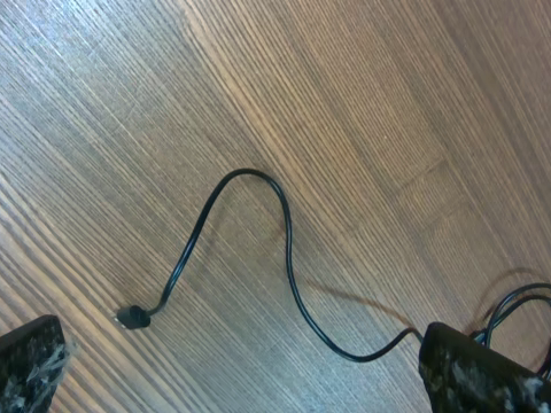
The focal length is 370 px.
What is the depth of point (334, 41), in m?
0.22
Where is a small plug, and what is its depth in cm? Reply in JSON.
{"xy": [133, 317], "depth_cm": 22.4}
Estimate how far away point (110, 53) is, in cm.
19.8
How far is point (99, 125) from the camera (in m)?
0.20
